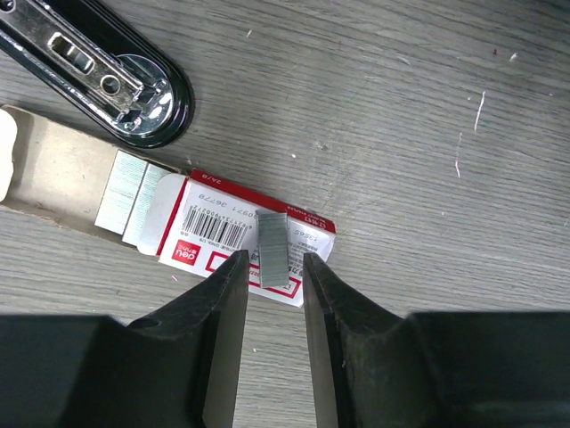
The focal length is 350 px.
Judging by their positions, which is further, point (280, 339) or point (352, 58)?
point (280, 339)

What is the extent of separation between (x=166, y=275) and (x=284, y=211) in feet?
0.21

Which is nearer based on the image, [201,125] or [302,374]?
[201,125]

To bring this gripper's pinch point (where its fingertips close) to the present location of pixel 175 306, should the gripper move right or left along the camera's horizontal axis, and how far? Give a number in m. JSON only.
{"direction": "left", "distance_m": 0.024}

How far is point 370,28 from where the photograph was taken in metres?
0.14

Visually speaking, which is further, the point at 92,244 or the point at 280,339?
the point at 280,339

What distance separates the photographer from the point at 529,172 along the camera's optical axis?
0.17 meters

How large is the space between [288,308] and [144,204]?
8.5 centimetres

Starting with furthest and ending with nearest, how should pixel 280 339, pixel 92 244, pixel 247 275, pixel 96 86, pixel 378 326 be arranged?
pixel 280 339
pixel 92 244
pixel 247 275
pixel 96 86
pixel 378 326

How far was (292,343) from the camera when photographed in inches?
7.24

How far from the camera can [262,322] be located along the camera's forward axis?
0.582 ft

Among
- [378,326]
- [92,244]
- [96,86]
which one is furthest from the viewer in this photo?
[92,244]

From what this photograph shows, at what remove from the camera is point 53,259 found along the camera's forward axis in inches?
6.11

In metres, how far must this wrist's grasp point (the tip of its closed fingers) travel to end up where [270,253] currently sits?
0.003

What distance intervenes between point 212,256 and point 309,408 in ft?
0.38

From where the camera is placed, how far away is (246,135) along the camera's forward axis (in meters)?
0.15

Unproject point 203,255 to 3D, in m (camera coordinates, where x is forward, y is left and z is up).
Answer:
(0.150, 0.033, -0.016)

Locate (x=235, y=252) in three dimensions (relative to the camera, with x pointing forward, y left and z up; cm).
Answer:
(14.3, 1.8, -1.4)

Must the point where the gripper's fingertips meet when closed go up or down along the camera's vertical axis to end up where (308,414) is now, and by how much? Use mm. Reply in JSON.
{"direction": "down", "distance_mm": 95}

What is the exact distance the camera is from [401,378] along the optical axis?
38 mm

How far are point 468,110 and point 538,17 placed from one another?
0.145 ft

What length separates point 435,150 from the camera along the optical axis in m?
0.16

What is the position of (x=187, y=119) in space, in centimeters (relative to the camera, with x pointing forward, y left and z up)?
(13.7, 3.7, 3.9)

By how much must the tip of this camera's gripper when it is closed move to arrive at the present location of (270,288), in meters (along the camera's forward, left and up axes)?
(0.011, 0.002, -0.014)

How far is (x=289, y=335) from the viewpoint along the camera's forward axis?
0.597 feet

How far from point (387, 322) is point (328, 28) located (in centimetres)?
11.6
